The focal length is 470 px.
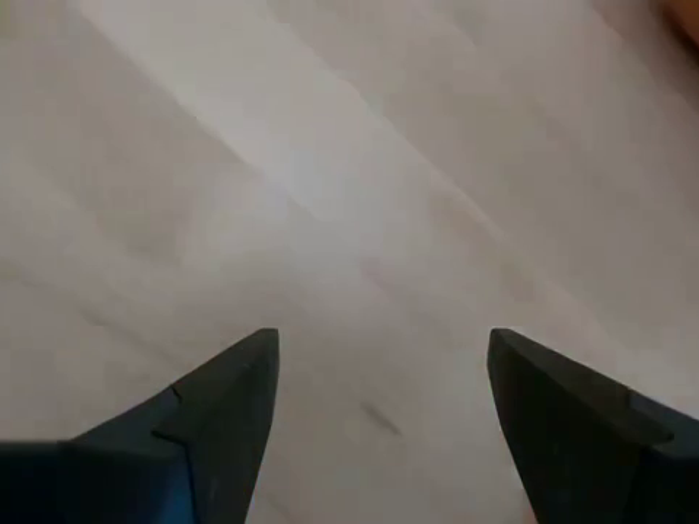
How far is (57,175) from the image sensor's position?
0.153 metres

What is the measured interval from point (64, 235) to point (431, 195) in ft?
0.413

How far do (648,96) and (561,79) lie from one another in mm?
38

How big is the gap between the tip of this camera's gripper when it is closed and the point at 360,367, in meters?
0.059

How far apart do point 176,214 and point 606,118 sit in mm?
166

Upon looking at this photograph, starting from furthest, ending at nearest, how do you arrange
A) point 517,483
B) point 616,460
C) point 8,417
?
1. point 517,483
2. point 8,417
3. point 616,460

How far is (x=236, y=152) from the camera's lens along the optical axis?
163mm

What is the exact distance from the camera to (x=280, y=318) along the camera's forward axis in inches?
6.37

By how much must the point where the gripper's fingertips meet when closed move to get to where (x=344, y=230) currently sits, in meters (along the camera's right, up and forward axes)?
(-0.010, 0.030, 0.058)

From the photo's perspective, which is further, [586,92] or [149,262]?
[586,92]

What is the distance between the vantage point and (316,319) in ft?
0.537

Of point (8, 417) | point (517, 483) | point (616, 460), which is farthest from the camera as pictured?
point (517, 483)

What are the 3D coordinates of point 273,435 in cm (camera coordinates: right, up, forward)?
(-2.6, -5.9, 15.9)

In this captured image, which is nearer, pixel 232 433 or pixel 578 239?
pixel 232 433

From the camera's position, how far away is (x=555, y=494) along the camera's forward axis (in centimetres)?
7.9

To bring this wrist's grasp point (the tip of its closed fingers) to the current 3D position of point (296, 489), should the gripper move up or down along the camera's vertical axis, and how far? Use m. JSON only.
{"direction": "down", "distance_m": 0.058}

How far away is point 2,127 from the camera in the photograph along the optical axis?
151 mm

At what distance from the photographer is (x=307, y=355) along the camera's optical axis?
162mm

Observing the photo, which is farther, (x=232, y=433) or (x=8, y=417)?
(x=8, y=417)

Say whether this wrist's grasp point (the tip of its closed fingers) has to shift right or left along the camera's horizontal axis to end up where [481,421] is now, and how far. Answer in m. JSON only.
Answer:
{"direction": "right", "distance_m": 0.039}

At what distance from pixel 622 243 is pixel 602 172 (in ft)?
0.094

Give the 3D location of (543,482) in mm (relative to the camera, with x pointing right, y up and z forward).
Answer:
(34, -39, 83)

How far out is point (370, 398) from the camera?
0.541 ft

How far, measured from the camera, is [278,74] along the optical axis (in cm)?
16.7

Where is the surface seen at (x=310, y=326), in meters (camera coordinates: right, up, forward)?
(-0.013, -0.022, 0.163)

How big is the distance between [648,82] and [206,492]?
8.44 inches

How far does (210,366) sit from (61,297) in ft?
0.319
